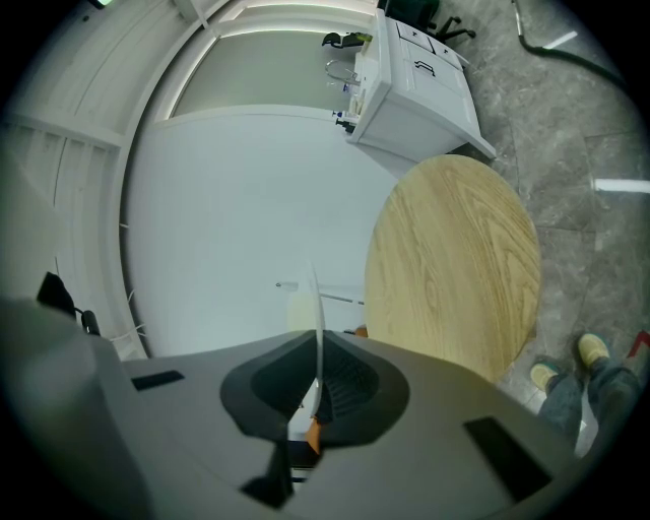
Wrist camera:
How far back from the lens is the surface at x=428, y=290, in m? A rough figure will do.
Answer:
0.27 m.
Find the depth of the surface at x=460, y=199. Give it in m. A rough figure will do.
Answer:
0.20 m.
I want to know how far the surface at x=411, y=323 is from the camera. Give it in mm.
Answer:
300 mm.
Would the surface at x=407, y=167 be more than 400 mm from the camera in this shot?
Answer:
Yep.
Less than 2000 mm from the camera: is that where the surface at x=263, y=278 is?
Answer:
Yep.
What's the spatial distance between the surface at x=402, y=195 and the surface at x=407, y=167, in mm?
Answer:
762 mm.
